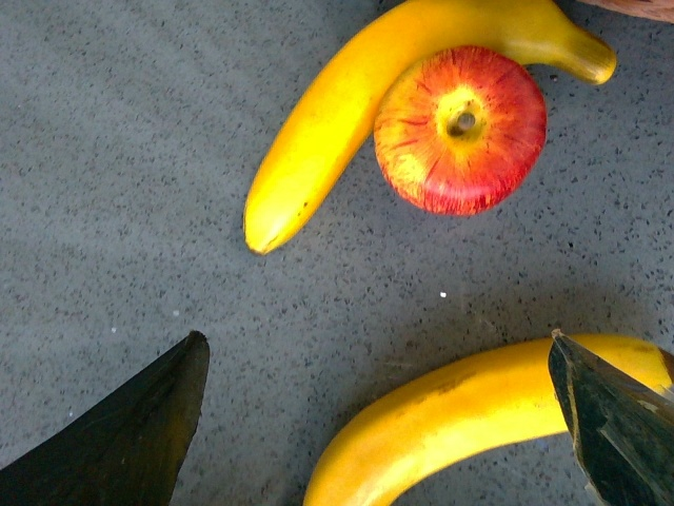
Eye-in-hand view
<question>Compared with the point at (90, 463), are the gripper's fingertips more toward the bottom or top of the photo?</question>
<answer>Top.</answer>
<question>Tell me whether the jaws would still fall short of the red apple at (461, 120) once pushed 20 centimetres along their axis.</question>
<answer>No.</answer>
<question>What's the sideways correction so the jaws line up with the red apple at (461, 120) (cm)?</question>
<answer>4.1 centimetres to the right.</answer>
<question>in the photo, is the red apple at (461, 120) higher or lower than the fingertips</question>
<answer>Higher.</answer>
